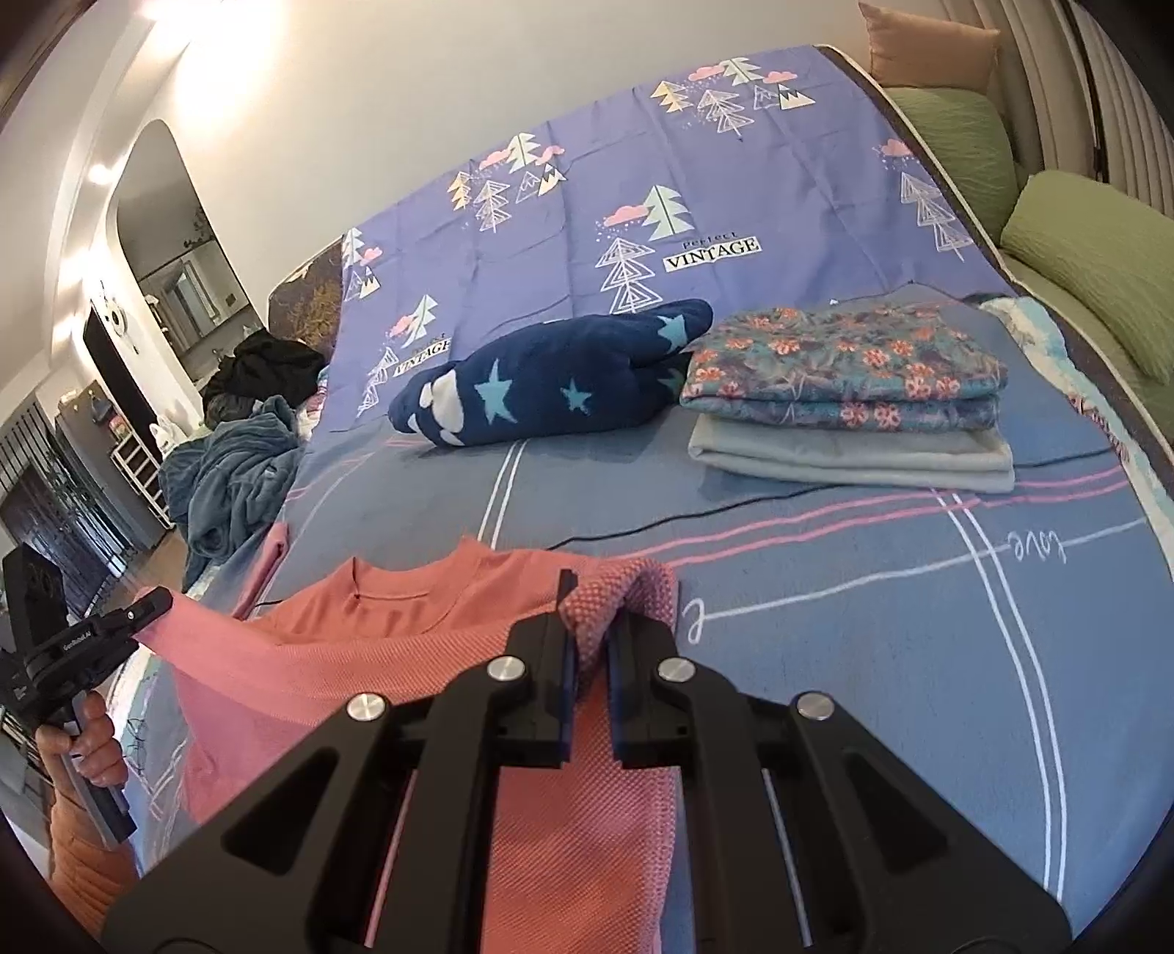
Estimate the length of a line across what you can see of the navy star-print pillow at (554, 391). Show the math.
Physical span ≈ 9.5 cm
Edges: (543, 323), (561, 433)
Span in pixels = sqrt((561 - 543)^2 + (433 - 323)^2) = 111 px
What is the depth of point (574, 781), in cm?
11.2
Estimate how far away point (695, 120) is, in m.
0.754
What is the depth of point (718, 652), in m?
0.195
